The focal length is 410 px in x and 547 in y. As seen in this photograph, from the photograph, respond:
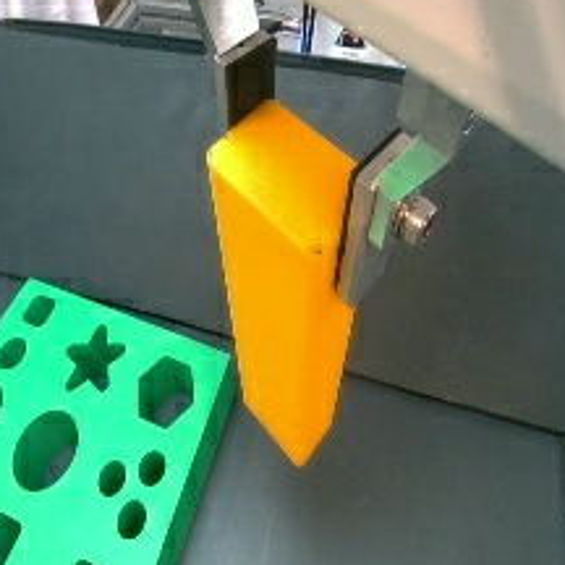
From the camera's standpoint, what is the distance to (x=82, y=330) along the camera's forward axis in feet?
1.256

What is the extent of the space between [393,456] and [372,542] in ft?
0.204

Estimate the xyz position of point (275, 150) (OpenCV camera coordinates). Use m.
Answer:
(-0.002, -0.033, 0.136)

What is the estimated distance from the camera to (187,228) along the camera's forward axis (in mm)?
426

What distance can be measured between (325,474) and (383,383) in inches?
3.65

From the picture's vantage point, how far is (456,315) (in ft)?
1.239

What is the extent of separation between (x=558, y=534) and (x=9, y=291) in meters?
0.587

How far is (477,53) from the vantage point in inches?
2.72

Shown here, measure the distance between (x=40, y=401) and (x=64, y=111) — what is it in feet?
0.782

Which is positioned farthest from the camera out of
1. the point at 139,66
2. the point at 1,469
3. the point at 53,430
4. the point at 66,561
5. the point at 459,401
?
the point at 139,66

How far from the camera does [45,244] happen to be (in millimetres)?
464

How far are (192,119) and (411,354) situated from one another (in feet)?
0.907

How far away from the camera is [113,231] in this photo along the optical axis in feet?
1.455

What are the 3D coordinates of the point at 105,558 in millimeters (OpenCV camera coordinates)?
(-128, 150, 286)

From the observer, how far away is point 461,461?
1.209 feet

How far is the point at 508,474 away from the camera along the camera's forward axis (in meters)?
0.362

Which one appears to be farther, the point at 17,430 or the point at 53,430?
the point at 53,430

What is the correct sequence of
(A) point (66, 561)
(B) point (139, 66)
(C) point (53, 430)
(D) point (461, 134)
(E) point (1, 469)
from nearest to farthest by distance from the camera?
(D) point (461, 134) → (A) point (66, 561) → (E) point (1, 469) → (C) point (53, 430) → (B) point (139, 66)

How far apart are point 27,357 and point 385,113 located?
36.8 centimetres

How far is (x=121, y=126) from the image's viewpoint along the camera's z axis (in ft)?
1.405

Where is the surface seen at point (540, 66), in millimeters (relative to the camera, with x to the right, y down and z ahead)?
(39, -24, 63)

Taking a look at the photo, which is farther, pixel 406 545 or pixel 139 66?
pixel 139 66

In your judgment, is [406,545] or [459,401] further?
[459,401]
